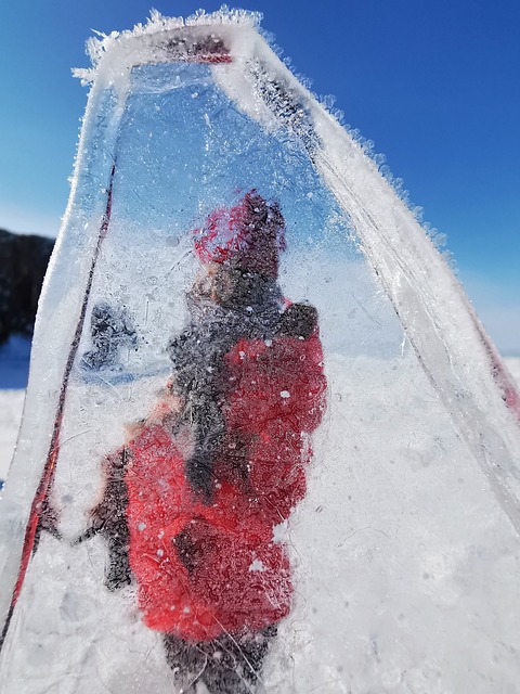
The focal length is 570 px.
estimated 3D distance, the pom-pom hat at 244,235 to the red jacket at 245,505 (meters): 0.70
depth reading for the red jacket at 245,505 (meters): 1.45
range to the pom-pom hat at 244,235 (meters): 1.51
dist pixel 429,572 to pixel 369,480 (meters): 0.25
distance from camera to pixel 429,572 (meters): 1.38
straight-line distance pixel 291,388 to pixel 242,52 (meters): 0.86
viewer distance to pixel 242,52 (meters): 1.42
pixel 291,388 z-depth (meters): 1.49
